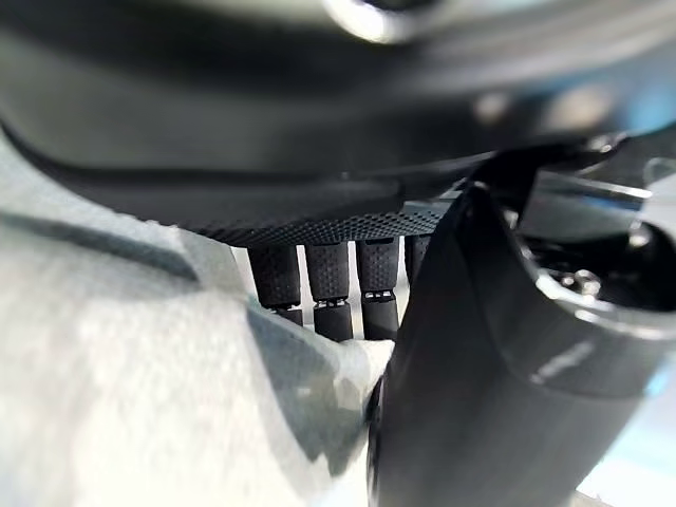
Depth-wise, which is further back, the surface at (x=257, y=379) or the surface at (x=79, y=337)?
The surface at (x=257, y=379)

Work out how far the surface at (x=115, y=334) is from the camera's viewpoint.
6.6 cm

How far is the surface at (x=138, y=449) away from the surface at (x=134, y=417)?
0.6 cm

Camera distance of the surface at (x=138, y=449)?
6.0 cm

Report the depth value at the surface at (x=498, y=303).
5.1 cm

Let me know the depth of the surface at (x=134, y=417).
6.2 cm

